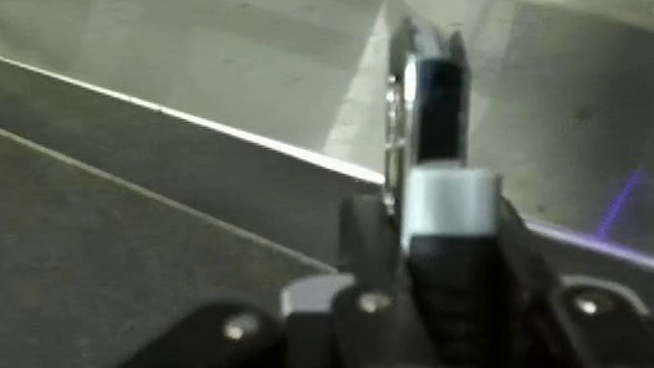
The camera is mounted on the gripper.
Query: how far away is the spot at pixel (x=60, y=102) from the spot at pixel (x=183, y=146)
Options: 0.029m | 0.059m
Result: 0.059m
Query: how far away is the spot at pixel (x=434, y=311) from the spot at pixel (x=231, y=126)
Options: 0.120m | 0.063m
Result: 0.120m
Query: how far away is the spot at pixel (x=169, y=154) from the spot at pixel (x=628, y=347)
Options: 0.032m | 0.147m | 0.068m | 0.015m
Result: 0.147m
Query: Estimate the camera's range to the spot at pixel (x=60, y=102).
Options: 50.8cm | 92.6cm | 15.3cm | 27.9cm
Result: 27.9cm
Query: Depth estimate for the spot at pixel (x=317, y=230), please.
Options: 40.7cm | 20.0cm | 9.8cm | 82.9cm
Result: 20.0cm
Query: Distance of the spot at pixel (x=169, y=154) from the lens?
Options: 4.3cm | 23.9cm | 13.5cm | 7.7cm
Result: 23.9cm
